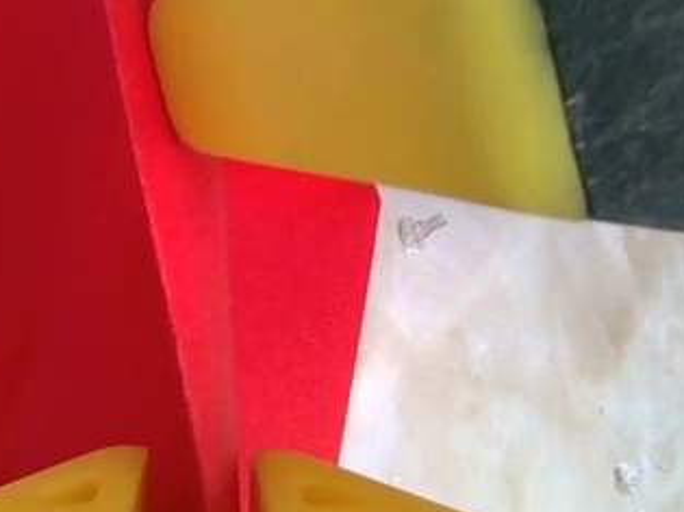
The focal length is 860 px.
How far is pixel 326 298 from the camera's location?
142 mm

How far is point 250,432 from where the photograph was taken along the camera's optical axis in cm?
12.6

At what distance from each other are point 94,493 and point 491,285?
0.111 m

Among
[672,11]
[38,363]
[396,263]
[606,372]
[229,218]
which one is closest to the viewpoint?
[672,11]

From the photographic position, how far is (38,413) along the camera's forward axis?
100 mm

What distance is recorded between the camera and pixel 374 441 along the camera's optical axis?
0.477 feet

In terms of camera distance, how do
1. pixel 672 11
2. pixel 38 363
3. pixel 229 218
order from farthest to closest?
pixel 229 218 > pixel 38 363 > pixel 672 11

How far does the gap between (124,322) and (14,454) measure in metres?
0.020

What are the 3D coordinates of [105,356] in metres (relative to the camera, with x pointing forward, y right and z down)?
(0.104, -0.029, 0.013)

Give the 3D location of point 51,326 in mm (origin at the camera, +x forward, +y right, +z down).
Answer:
(104, -36, 9)

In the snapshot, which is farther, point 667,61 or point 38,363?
point 38,363

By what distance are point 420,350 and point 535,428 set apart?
0.033 m

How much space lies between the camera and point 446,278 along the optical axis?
167 millimetres

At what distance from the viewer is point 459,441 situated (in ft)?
0.522

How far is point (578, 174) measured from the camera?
53 millimetres

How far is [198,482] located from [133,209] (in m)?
0.037

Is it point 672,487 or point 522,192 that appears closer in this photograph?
point 522,192

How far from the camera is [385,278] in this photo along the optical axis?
0.510 feet

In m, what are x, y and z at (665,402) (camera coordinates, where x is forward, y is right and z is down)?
(0.209, 0.071, 0.032)

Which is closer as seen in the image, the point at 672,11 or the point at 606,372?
the point at 672,11

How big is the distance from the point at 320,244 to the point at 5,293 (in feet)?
0.185

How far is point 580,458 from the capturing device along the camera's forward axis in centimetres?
18.3
